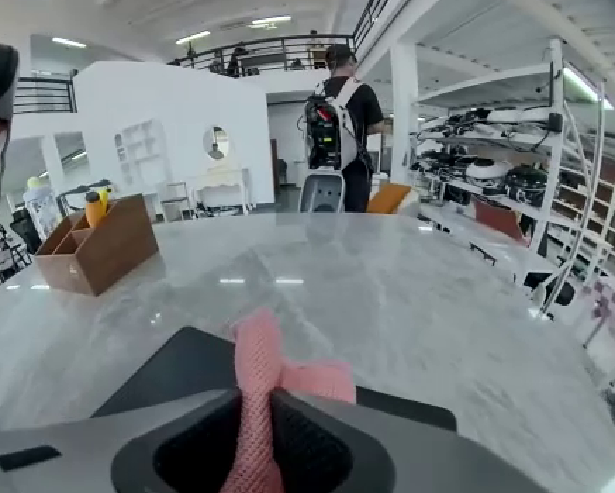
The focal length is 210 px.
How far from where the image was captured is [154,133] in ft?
10.058

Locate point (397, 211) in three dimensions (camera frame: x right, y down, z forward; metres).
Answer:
(1.033, -0.407, 2.479)

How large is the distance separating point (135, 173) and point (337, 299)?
462.0 centimetres

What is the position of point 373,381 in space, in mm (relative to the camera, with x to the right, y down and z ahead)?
(53, 95, 138)

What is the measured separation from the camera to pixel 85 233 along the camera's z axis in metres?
0.225

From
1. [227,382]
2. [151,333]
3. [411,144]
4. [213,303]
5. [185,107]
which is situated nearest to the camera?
[227,382]

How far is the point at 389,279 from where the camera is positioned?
26.9 centimetres

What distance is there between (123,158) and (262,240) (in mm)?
4586

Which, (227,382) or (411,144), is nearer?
(227,382)

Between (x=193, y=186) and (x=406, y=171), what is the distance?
334.1 cm

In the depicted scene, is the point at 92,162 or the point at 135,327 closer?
the point at 135,327

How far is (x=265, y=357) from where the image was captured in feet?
0.341

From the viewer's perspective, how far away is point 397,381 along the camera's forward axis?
138 mm

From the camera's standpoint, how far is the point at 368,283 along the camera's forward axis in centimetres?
25.9

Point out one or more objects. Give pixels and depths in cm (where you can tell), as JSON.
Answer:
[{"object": "person", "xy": [368, 109]}, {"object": "cloth", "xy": [249, 488]}, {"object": "book", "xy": [165, 369], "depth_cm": 11.5}]

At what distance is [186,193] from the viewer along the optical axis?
3.461 metres

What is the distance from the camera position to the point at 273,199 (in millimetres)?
4021

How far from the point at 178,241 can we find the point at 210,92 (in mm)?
4071
